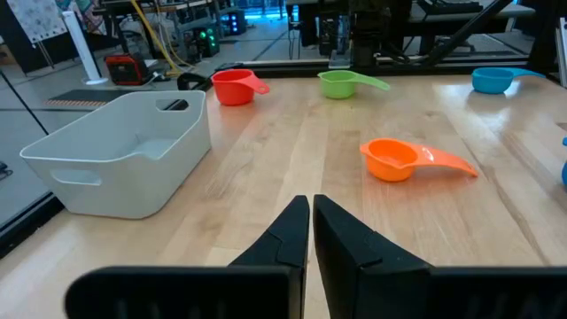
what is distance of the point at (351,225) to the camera ~78 millimeters
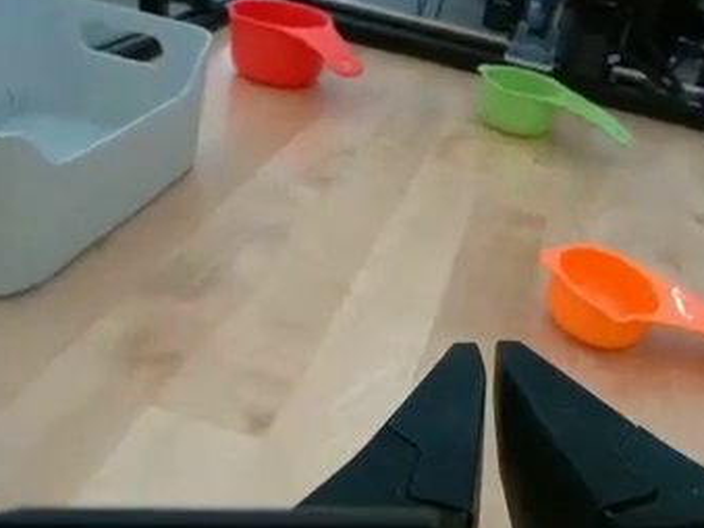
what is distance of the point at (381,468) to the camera ~65 millimeters
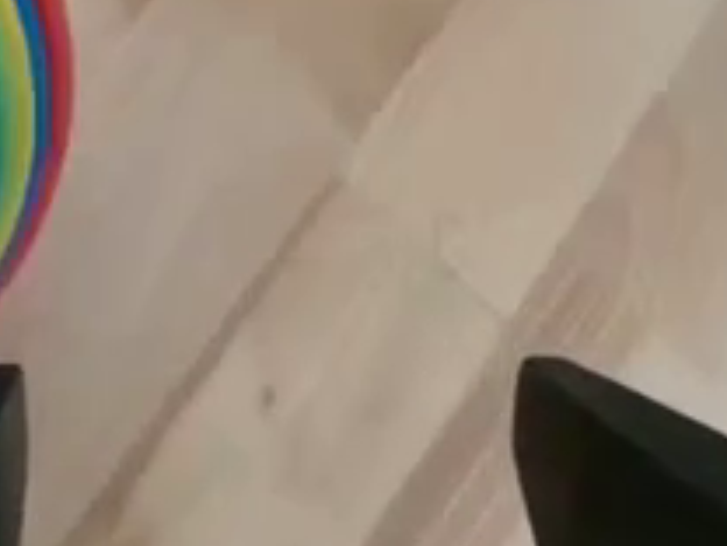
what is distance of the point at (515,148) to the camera ~235 millimeters
